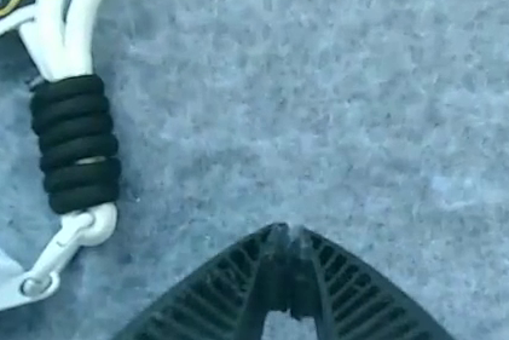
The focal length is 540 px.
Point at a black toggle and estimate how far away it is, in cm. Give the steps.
Position in the image: (70, 107)
Opposite edges: (64, 80), (89, 207)
Apparent size = sqrt((89 - 64)^2 + (207 - 80)^2) = 129 px
Actual size: about 3.0 cm
Distance = focal length * actual size / apparent size = 540 * 3.0 / 129 = 12.6 cm
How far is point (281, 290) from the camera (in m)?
0.12
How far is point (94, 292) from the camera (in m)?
0.13
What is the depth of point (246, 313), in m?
0.10
